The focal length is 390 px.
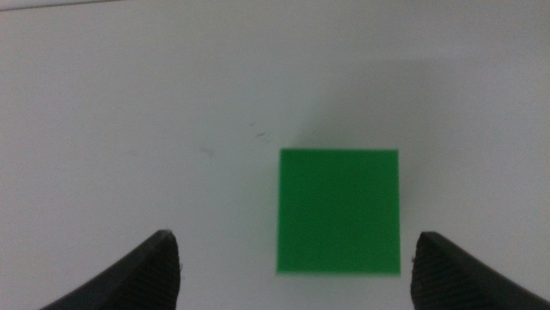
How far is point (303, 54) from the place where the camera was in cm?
22.0

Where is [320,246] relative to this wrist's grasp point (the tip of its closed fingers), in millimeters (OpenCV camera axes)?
(12, 6, 40)

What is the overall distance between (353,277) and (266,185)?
6.7 cm

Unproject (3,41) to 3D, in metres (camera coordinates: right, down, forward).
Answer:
(-0.156, -0.064, 0.223)

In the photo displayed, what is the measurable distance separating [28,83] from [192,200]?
11.4 cm

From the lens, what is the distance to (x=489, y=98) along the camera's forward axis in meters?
0.22

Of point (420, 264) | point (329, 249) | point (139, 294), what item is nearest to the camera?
point (139, 294)

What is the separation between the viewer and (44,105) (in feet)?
0.72

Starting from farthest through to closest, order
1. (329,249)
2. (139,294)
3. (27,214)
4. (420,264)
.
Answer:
1. (27,214)
2. (329,249)
3. (420,264)
4. (139,294)

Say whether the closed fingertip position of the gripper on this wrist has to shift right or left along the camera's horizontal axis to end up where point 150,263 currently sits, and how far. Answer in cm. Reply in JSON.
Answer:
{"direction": "left", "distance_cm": 3.7}

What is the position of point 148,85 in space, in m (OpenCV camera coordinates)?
(-0.071, -0.038, 0.219)

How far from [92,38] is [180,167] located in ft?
0.30

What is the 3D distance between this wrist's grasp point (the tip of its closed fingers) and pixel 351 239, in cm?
4.7

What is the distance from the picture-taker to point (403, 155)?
0.702ft

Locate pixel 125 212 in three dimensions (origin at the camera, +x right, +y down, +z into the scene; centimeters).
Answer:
(-8.2, 3.1, 21.2)

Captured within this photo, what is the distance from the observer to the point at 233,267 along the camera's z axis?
20.9 cm

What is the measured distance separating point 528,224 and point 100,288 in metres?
0.21

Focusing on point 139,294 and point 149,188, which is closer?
point 139,294

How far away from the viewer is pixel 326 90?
21.7 cm

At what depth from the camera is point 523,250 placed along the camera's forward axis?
0.21 meters

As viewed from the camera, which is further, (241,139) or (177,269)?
(241,139)

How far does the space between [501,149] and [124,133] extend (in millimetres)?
208

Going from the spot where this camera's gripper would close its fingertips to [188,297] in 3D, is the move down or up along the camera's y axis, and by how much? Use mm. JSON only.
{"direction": "down", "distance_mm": 44}

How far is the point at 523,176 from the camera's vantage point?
212 mm

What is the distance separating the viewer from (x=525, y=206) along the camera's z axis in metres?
0.21

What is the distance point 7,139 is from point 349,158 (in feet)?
0.62

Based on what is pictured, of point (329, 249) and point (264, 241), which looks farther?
point (264, 241)
